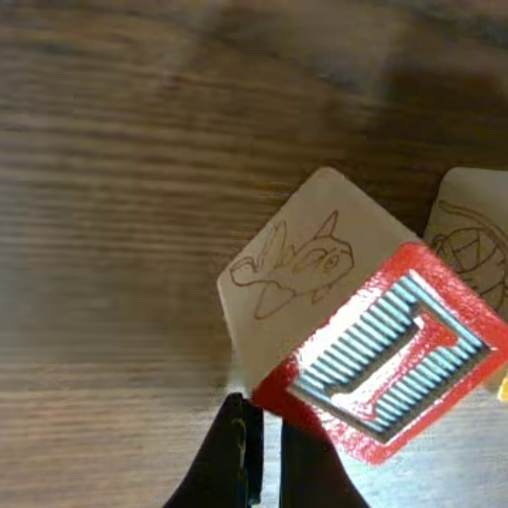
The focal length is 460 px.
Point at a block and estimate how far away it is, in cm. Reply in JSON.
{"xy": [369, 337], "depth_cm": 6.3}
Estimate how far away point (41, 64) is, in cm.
6.5
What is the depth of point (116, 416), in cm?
9.8
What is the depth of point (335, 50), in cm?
7.2
